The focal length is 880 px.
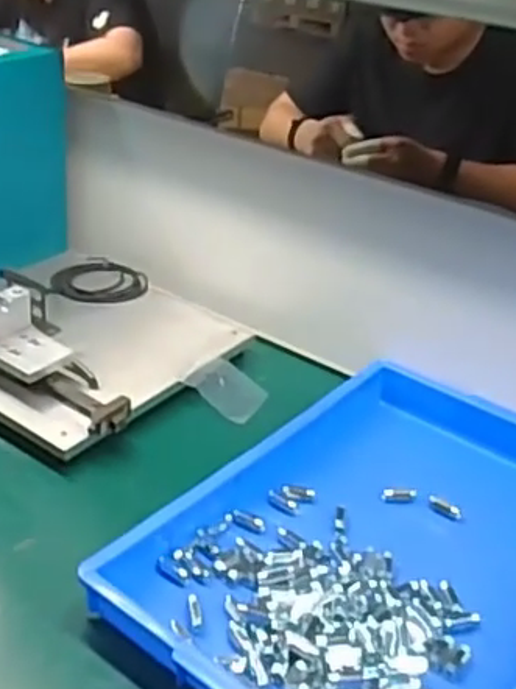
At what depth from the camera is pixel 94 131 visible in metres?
1.05

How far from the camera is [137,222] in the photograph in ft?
3.56

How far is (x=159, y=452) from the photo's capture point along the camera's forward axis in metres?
0.84

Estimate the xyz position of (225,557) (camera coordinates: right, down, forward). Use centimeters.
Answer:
(-2.7, 16.7, 70.6)

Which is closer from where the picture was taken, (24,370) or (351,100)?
(24,370)

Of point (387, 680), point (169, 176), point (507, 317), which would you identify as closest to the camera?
point (387, 680)

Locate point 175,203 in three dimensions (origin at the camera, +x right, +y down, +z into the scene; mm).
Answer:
(-101, -173, 1068)

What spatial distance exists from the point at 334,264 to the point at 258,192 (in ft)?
0.41

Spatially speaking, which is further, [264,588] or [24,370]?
[24,370]

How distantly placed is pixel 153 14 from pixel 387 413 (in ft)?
5.32

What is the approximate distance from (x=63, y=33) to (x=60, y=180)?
1156 millimetres

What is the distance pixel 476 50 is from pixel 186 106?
92.4cm

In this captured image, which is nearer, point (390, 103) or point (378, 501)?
point (378, 501)

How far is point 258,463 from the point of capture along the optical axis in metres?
0.80

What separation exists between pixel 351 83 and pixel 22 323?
1.03m

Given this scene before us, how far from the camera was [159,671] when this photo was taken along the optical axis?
2.037 ft

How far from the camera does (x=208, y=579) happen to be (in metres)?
0.69

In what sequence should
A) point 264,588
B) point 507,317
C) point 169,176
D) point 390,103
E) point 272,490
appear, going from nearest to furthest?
point 264,588 < point 272,490 < point 507,317 < point 169,176 < point 390,103

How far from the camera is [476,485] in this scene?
83.2 cm

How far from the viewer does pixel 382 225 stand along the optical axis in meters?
0.99

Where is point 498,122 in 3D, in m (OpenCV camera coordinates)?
(0.421, -0.392, 1.562)

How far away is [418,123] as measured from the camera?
165.9 centimetres

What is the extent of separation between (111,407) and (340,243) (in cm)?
35.8
